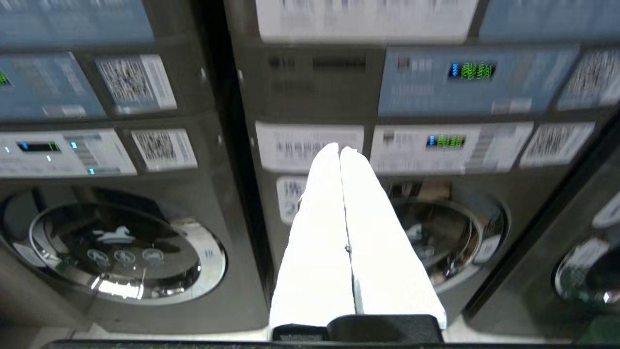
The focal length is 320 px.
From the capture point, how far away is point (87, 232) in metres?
0.791

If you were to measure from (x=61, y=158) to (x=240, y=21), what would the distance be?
44.0cm

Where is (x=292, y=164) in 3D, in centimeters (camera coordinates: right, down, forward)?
(-3.8, -2.5, 61.9)

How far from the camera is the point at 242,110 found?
2.095 feet

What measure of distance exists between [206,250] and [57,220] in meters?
0.352

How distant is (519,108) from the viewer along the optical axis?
52.6 cm

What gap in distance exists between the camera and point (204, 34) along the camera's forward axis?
49.1 cm

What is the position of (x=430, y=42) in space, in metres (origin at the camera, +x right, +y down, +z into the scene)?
(0.167, -0.189, 0.447)

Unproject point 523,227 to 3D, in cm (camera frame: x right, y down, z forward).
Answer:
(53.3, 12.5, 79.8)

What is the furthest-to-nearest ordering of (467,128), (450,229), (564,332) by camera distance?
(564,332) → (450,229) → (467,128)

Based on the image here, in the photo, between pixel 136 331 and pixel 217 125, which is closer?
pixel 217 125

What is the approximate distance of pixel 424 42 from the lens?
447 millimetres

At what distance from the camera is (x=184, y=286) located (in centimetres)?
96.2

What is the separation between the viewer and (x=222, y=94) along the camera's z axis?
0.573 meters

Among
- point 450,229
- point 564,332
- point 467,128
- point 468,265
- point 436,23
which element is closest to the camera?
point 436,23

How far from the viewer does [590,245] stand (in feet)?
2.595

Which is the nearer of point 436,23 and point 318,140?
point 436,23

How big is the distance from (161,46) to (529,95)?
0.575m

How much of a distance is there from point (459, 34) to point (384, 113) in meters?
0.153

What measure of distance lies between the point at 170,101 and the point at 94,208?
15.34 inches

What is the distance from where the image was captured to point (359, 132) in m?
0.558

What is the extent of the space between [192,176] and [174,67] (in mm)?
234

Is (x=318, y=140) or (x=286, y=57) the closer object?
(x=286, y=57)
